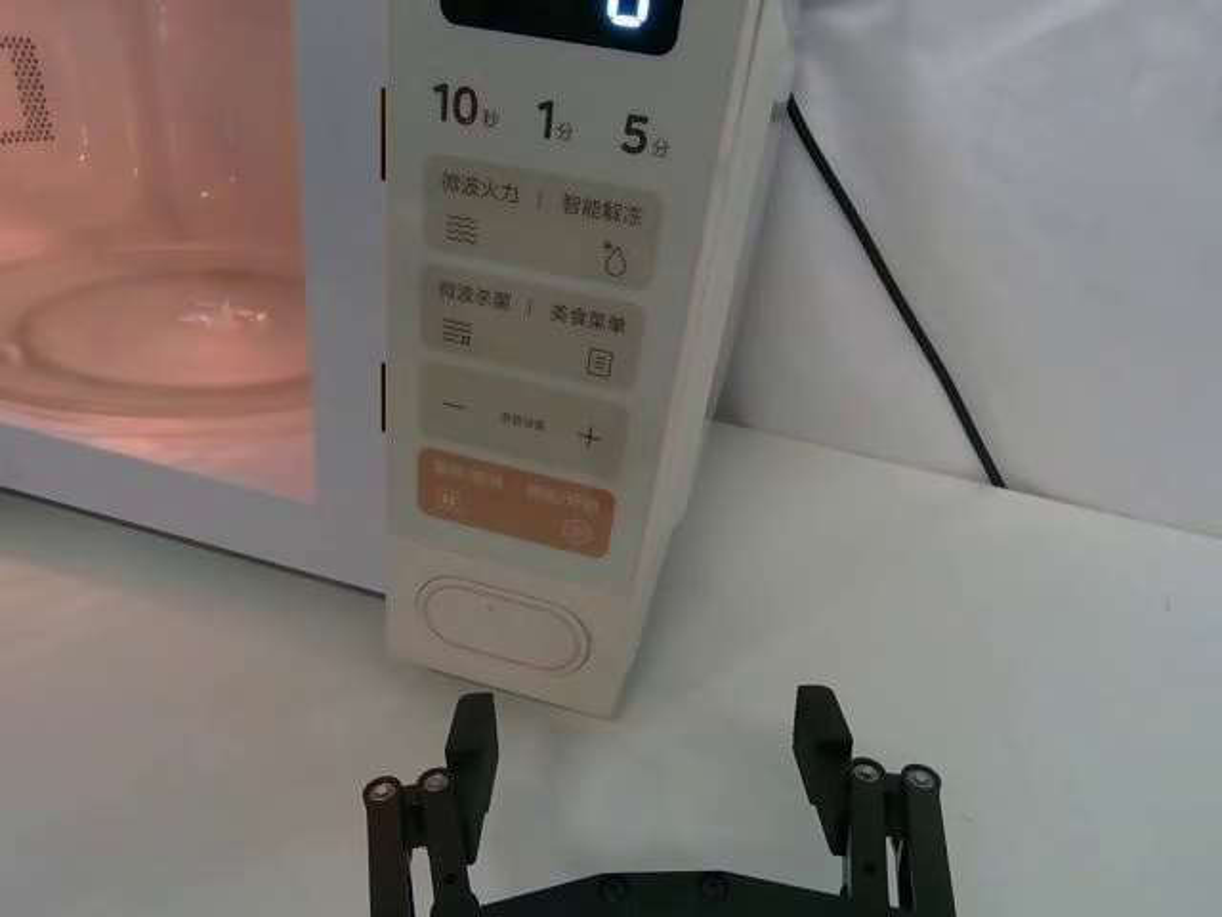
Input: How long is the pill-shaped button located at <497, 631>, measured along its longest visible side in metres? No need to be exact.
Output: 0.06 metres
